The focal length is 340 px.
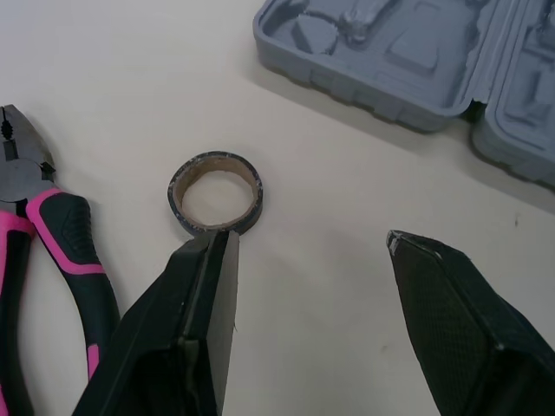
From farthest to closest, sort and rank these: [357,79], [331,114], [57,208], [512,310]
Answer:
1. [331,114]
2. [357,79]
3. [57,208]
4. [512,310]

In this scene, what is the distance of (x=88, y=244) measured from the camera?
13.8 cm

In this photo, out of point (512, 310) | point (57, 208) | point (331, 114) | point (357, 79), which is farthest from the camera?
point (331, 114)

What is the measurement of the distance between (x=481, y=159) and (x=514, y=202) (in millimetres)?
27

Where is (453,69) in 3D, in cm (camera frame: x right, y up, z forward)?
(10.1, 8.1, 19.5)

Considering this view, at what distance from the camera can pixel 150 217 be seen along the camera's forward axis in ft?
0.529

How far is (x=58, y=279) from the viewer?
14.5cm

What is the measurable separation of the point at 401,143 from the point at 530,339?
0.449ft

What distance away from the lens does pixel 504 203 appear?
0.169 meters

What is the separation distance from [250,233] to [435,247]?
3.77 inches

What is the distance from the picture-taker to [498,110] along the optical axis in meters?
0.164

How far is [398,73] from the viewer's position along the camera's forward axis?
19.3cm

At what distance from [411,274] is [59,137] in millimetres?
179

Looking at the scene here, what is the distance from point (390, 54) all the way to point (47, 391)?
231 mm

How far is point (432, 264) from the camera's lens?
7.5 centimetres

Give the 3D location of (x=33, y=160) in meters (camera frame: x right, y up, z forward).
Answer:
(-0.109, 0.022, 0.149)

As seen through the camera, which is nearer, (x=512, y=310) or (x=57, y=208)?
(x=512, y=310)

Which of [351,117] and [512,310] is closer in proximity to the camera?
[512,310]

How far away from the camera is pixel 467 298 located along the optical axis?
0.063 meters

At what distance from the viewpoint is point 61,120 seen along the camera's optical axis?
177mm

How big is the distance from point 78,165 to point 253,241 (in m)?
0.095

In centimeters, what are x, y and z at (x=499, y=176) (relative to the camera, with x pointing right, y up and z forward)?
(11.5, 1.8, 17.6)

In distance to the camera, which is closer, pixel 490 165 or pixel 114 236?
pixel 114 236
